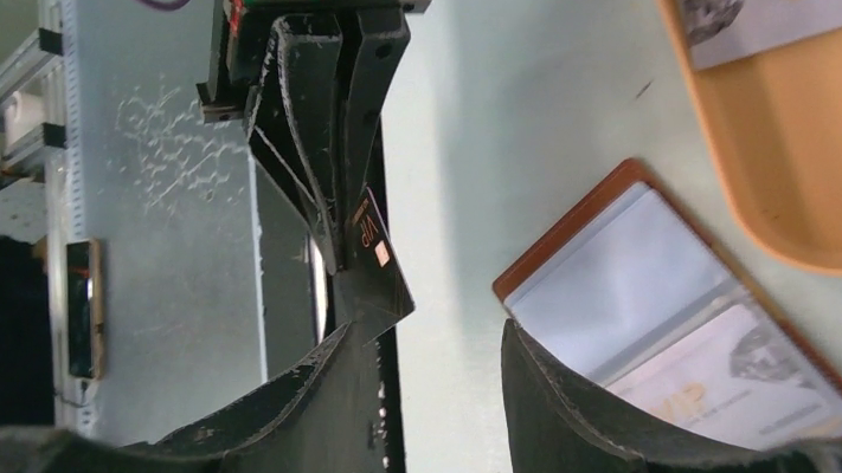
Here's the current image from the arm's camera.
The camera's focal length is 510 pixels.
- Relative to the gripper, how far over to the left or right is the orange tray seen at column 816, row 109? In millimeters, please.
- 159 millimeters to the right.
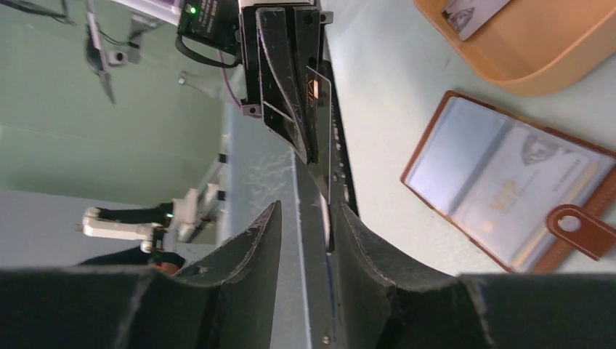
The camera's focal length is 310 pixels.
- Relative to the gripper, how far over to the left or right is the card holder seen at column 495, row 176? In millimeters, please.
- 146 millimeters to the right.
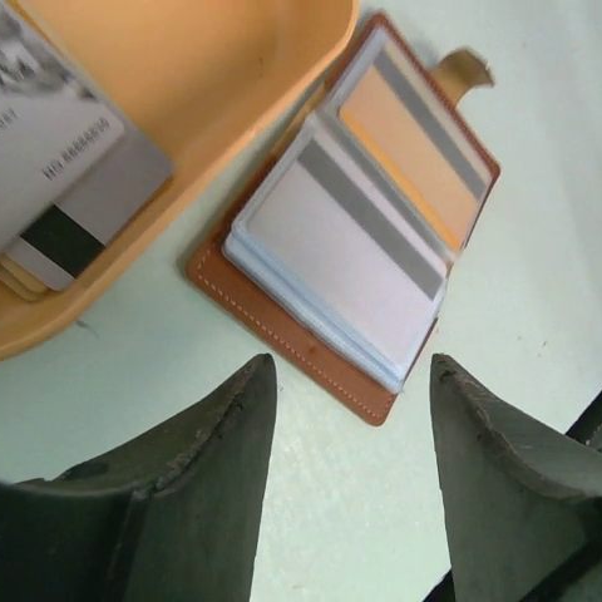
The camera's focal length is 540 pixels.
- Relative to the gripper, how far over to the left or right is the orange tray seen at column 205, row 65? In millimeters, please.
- 52 millimeters to the left.
